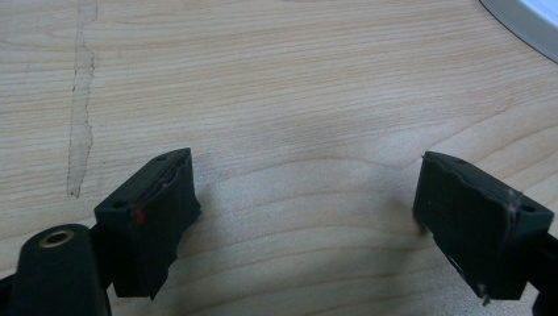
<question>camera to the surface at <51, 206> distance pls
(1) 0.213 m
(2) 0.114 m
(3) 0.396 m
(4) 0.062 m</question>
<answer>(2) 0.114 m</answer>
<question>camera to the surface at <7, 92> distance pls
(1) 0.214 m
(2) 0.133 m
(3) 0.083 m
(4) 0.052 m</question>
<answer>(2) 0.133 m</answer>
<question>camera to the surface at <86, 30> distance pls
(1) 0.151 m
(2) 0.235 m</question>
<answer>(1) 0.151 m</answer>
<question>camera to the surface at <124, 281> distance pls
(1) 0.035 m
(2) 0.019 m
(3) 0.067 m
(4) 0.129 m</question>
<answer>(3) 0.067 m</answer>
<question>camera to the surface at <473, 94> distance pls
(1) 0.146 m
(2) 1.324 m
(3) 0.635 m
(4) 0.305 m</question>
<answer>(1) 0.146 m</answer>
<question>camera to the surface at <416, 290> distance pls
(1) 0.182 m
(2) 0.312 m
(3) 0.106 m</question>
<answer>(3) 0.106 m</answer>
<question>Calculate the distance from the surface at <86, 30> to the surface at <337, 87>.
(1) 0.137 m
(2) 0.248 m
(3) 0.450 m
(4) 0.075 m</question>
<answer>(1) 0.137 m</answer>
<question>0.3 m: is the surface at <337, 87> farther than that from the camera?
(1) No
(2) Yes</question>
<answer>(1) No</answer>
